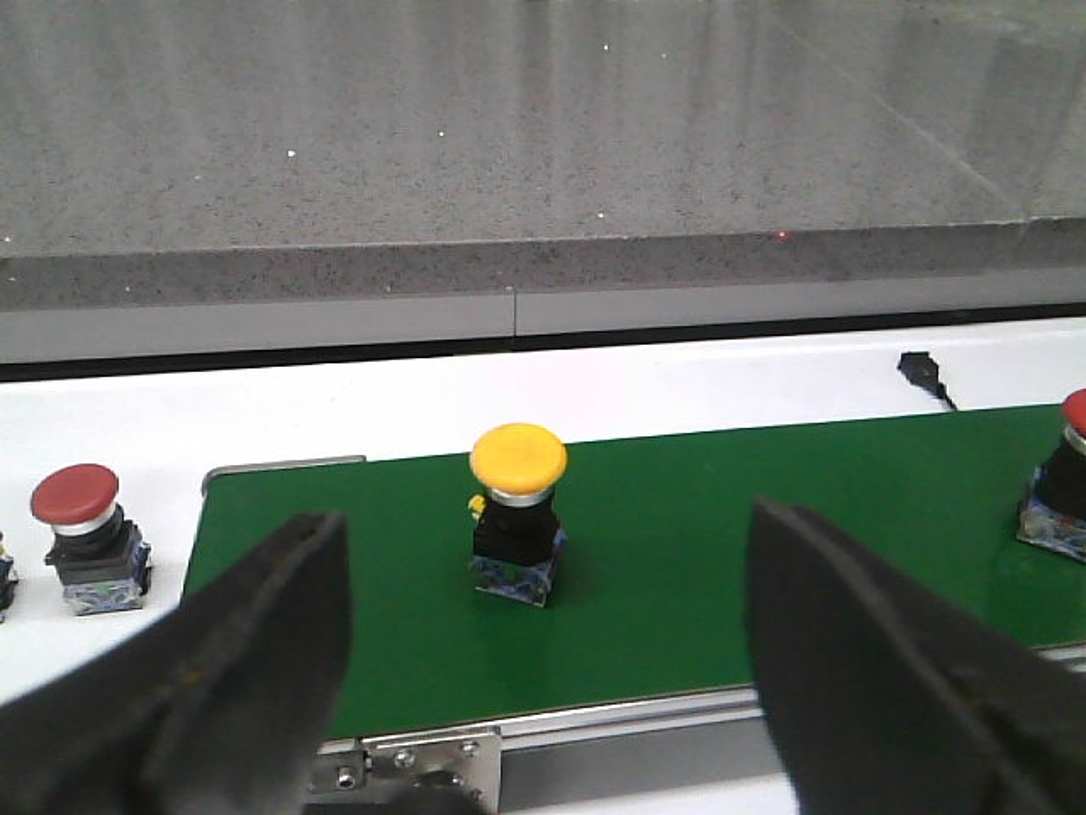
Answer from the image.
Sliding the red button located at (77, 493) straight sideways out of the frame, which way is the shorter trip, right or left?
left
From the camera's view, does putting your hand on the left side of the yellow button located at (518, 459) and pushing move the yellow button located at (518, 459) toward the red button located at (77, 493)?
no
